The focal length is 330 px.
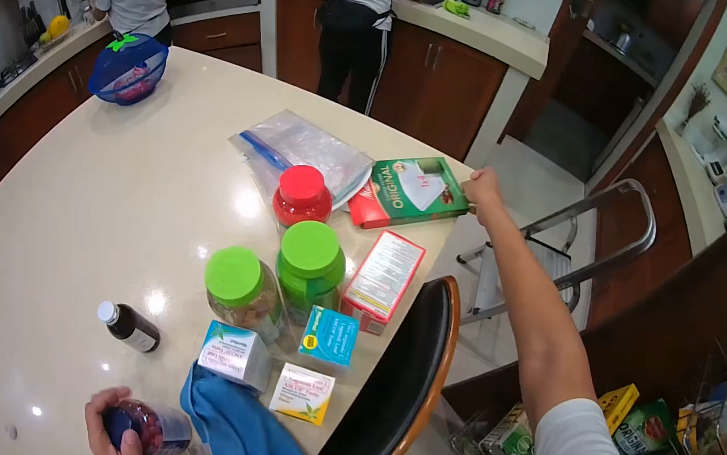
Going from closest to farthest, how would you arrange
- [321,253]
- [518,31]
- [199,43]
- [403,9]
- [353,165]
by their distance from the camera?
1. [321,253]
2. [353,165]
3. [403,9]
4. [518,31]
5. [199,43]

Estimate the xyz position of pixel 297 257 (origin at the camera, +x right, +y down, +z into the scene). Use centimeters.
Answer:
(-6.4, 2.9, 31.4)

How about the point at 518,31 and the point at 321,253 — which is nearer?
the point at 321,253

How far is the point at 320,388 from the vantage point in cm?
27.4

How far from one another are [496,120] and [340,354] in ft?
5.651

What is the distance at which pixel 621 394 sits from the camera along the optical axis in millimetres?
380

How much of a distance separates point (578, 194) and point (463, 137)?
3.588 feet

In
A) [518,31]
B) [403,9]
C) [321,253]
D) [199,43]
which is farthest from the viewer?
[199,43]

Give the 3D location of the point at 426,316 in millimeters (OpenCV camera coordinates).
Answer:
(91, 128, 452)

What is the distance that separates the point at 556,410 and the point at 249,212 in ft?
1.646

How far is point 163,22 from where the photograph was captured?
1253 mm

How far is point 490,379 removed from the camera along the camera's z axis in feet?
2.676

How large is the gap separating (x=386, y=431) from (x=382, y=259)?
22.7cm

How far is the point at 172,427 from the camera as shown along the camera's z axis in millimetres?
272

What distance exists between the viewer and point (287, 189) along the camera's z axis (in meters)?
0.387

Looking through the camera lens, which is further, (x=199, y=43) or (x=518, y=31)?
(x=199, y=43)

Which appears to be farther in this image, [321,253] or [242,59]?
[242,59]

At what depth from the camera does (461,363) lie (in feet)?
4.470

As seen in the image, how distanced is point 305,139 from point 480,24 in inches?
61.18

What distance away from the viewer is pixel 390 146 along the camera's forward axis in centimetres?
62.9

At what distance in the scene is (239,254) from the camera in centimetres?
30.5

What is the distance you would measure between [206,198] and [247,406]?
0.355 m

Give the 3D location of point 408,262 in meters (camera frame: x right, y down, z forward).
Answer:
(0.060, 0.046, 0.433)
